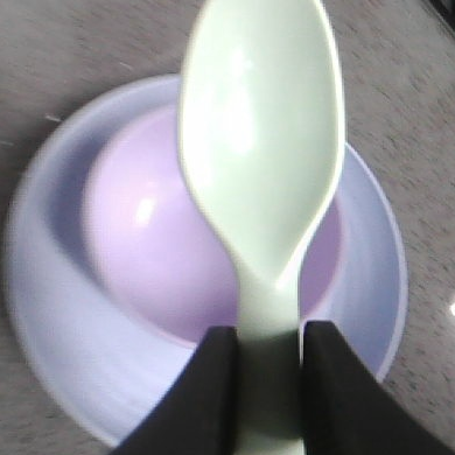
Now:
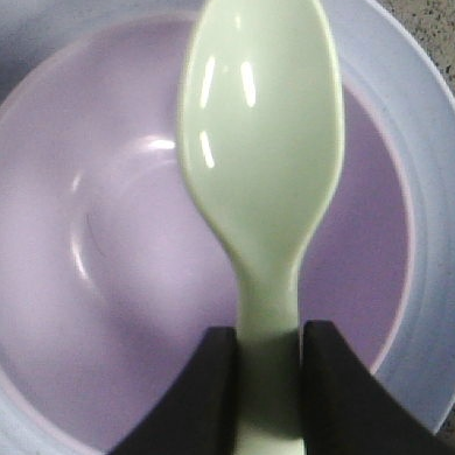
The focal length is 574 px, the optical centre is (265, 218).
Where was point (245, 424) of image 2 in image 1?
moved
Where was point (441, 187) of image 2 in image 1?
[359, 220]
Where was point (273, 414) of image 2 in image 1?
moved
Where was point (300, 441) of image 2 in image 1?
moved
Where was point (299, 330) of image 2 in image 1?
on the gripper
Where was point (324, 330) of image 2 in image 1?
on the gripper
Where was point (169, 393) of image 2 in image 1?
on the gripper
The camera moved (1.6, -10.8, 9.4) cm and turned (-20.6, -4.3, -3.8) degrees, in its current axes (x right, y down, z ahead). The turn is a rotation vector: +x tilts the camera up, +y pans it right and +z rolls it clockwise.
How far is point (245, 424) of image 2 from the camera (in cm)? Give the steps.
In image 1: it moved, so can't triangulate
Estimated depth ≈ 10.6 cm
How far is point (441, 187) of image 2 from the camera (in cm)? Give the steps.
In image 1: (359, 220)
Lens distortion: small
Corrected for the turn = (359, 220) rotated by (20.6, 4.3, 3.8) degrees = (419, 11)
Disparity in y = 11 - 187 = -176 px
Pixels from centre = 11 - 218 = -207 px
Depth = (focal length · move down - pixels from centre · move ahead) / disparity = (574 · (-10.8) - (-207) · 9.4) / (-176) = (-6199.2 - (-1945.8)) / (-176) = -4253.4 / (-176) = 24.2 cm
